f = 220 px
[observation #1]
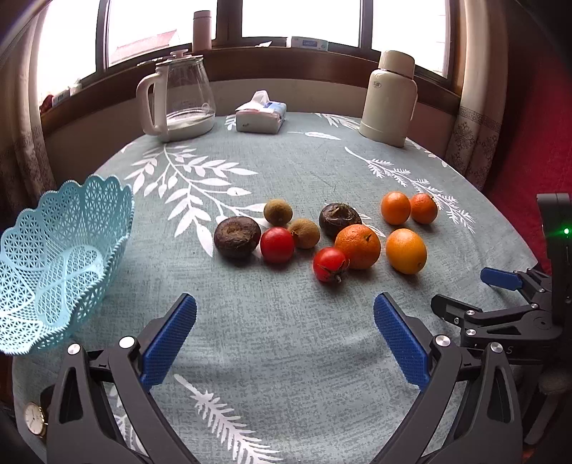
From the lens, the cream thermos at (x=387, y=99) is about 39.4 centimeters away.
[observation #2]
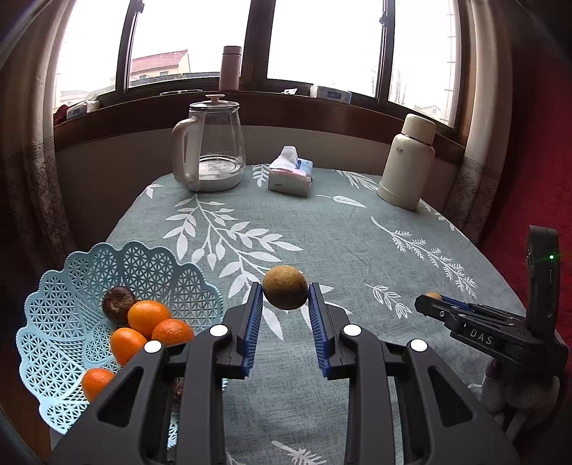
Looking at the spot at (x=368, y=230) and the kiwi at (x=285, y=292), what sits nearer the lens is the kiwi at (x=285, y=292).
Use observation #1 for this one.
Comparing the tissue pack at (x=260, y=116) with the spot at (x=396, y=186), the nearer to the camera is the spot at (x=396, y=186).
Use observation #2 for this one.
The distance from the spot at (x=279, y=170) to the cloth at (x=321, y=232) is 18.2 centimeters.
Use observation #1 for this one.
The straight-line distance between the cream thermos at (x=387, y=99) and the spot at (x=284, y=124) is 25.8 centimeters.
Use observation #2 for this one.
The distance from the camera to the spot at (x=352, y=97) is 74.9 centimeters.
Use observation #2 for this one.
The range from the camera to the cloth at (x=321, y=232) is 36.8 centimeters.
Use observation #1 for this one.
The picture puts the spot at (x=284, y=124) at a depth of 48.8 centimeters.
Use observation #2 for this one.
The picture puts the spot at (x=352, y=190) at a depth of 55.4 centimeters.
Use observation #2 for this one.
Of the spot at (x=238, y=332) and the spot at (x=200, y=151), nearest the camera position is the spot at (x=238, y=332).
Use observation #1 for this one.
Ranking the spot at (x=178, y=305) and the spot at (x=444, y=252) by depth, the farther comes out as the spot at (x=444, y=252).
